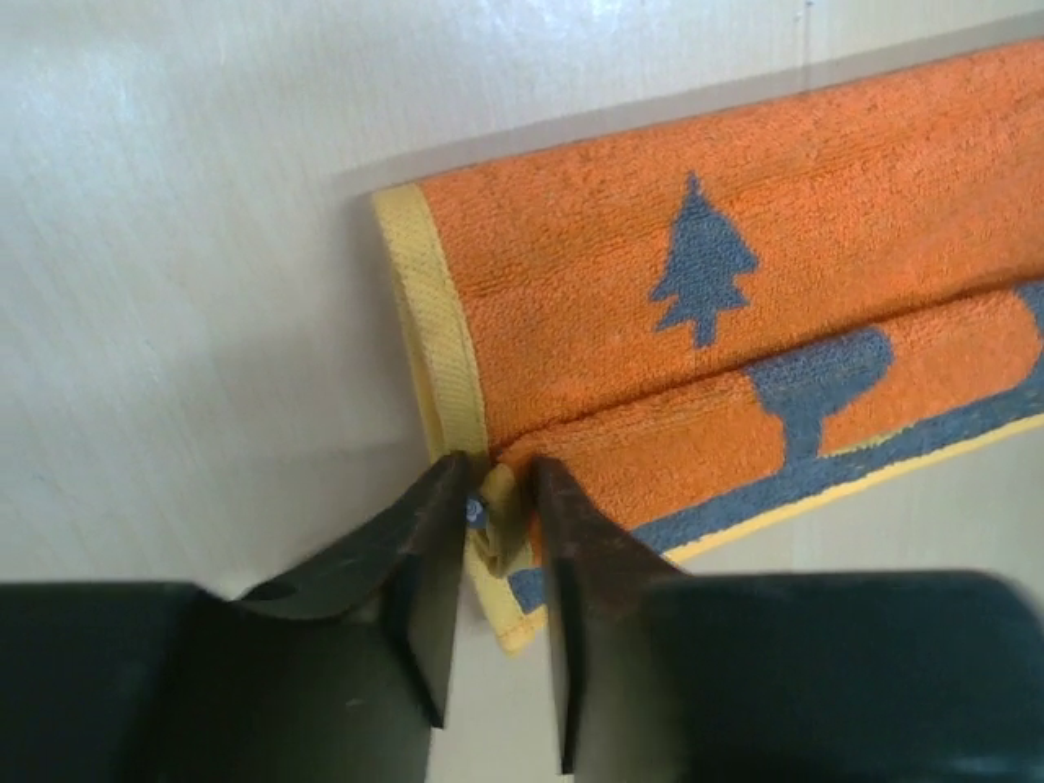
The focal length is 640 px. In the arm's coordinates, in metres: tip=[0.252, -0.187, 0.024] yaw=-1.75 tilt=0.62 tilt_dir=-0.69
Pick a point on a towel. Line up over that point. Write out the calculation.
Towel: at (767, 309)
Where the gripper would land: (501, 470)
Offset right in the image ≈ 0.072 m
Offset up in the image ≈ 0.032 m
Image right, in the arm's axes = (cos(yaw), sin(yaw)) = (cos(-1.75), sin(-1.75)) = (-0.178, -0.984)
Image up, in the arm's axes = (-sin(yaw), cos(yaw)) = (0.984, -0.178)
Move = offset right * image right + offset up * image up = 0.072 * (-0.178, -0.984) + 0.032 * (0.984, -0.178) = (0.019, -0.077) m
Target = tip + move = (0.252, -0.187) + (0.019, -0.077) = (0.271, -0.264) m
Length of the move = sqrt(0.019^2 + (-0.077)^2) = 0.079 m
Already lined up (within 0.02 m)? 0.079 >= 0.02, so no
